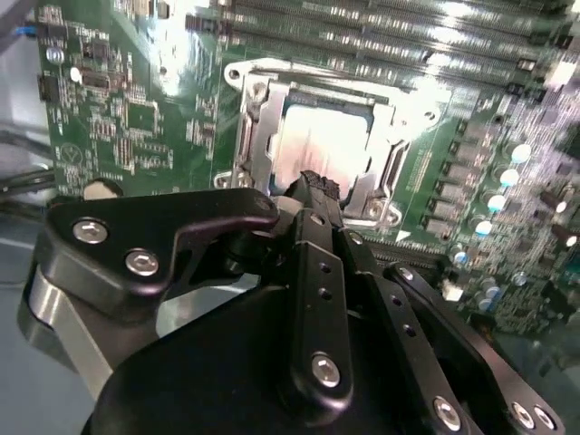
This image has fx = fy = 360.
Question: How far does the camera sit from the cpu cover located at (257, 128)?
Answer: 173mm.

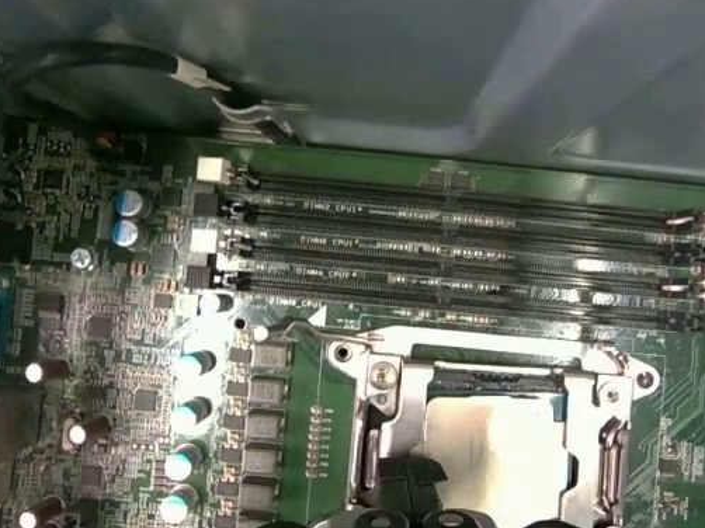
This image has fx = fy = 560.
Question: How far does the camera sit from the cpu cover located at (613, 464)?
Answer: 162mm.

